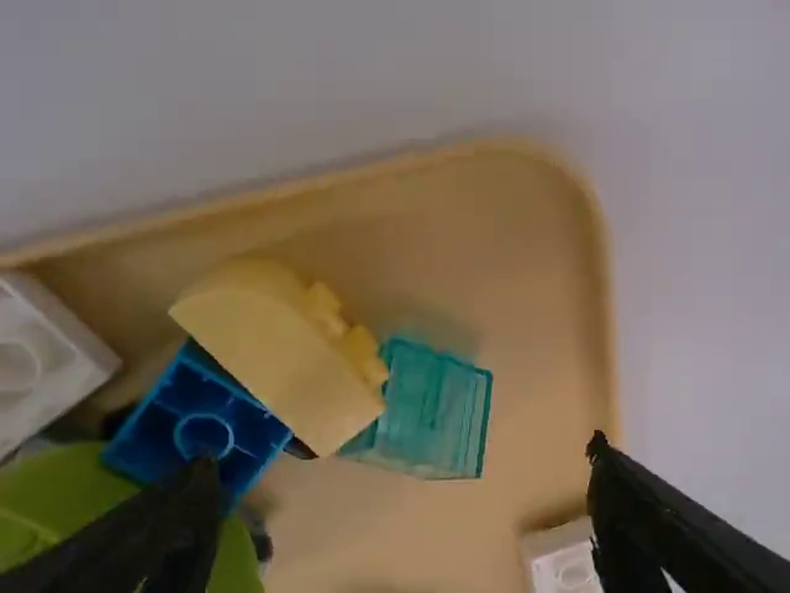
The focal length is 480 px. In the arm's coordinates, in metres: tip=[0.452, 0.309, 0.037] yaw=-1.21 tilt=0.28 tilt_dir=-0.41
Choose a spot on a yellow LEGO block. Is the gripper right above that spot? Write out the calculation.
Yellow LEGO block: pixel (275, 330)
Spot straight below the gripper: (382, 401)
Error right in the picture: about -0.025 m
Error up in the picture: about 0.025 m
Picture right, in the arm's axes = (cos(yaw), sin(yaw)) = (cos(-1.21), sin(-1.21)) = (0.353, -0.936)
Picture up, in the arm's axes = (-sin(yaw), cos(yaw)) = (0.936, 0.353)
Move = error right * picture right + error up * picture up = -0.025 * (0.353, -0.936) + 0.025 * (0.936, 0.353) = (0.015, 0.032) m
Target = tip + move = (0.452, 0.309) + (0.015, 0.032) = (0.467, 0.341) m
Distance to move = sqrt(0.015^2 + 0.032^2) = 0.035 m
Lined up (within 0.02 m)? 0.035 >= 0.02, so no
